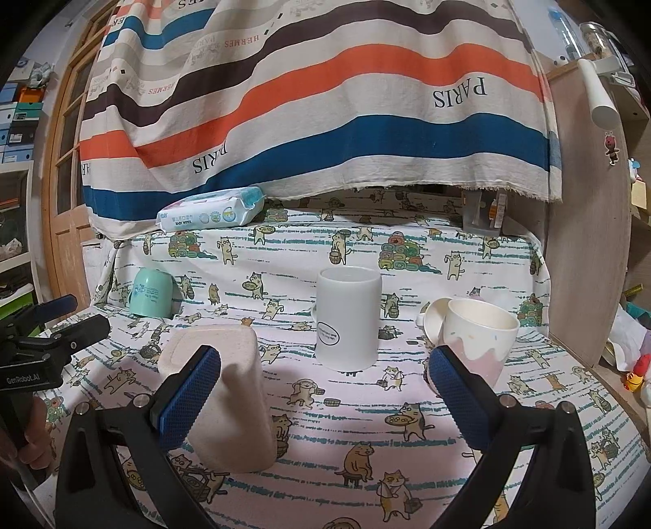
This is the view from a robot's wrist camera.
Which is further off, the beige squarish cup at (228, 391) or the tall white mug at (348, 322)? the tall white mug
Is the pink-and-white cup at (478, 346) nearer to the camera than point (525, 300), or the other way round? the pink-and-white cup at (478, 346)
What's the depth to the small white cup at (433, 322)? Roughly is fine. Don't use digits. three hundred sixty-eight millimetres
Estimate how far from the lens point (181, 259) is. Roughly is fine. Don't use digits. four hundred twenty-nine millimetres
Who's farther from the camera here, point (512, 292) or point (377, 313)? point (512, 292)
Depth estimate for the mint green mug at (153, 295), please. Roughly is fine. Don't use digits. three hundred eighty-one millimetres
